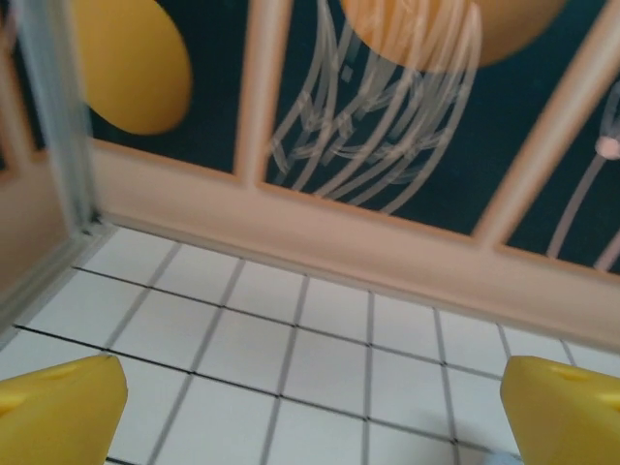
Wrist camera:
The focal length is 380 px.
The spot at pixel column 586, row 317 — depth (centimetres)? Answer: 58.8 cm
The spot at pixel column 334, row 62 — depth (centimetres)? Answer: 43.8 cm
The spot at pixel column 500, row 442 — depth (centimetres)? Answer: 42.8 cm
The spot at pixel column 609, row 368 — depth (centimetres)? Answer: 54.9 cm
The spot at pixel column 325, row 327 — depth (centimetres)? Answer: 50.8 cm
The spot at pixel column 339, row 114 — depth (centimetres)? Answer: 47.2 cm
